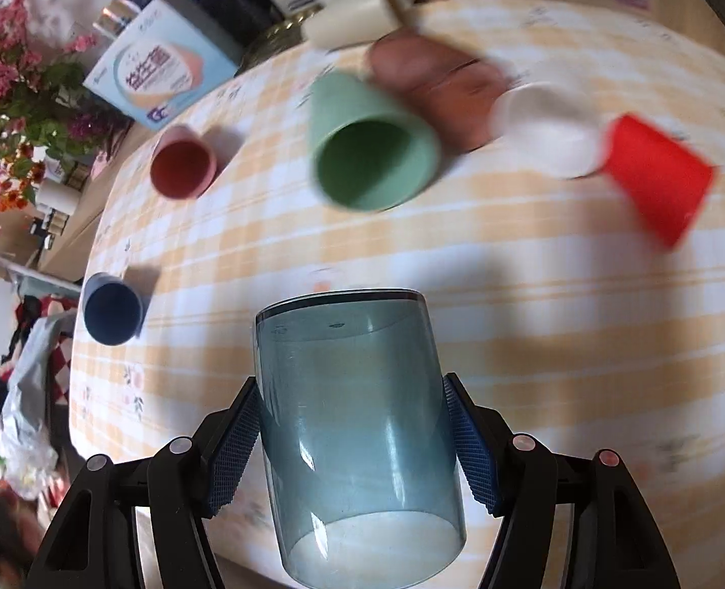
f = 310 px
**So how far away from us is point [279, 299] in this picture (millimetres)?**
I'd estimate 210 millimetres.

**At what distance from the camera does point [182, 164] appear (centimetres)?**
About 28.2 centimetres.

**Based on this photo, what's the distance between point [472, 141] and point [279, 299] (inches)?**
Close to 6.6 inches.

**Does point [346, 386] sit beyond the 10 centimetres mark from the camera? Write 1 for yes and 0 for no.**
0

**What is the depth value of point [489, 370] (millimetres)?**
148 millimetres.

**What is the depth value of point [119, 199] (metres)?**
Its depth is about 0.419 metres.

